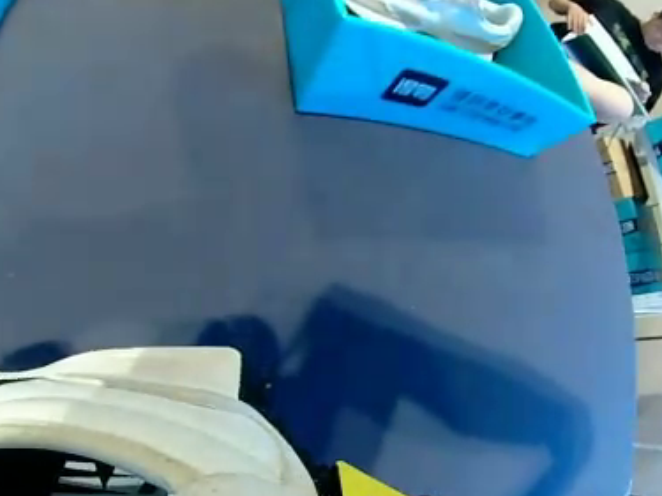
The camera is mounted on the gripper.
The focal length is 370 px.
sensor-to-spot at pixel (x=69, y=228) distance - 27.3 cm
the spot at pixel (x=403, y=226) camera distance - 38.9 cm
lens-to-spot at pixel (x=588, y=235) distance - 53.9 cm
the spot at pixel (x=458, y=394) depth from viewpoint - 36.3 cm
distance camera to the spot at pixel (x=9, y=195) - 25.7 cm
the spot at pixel (x=92, y=316)/the spot at pixel (x=293, y=140) farther from lens - the spot at pixel (x=293, y=140)
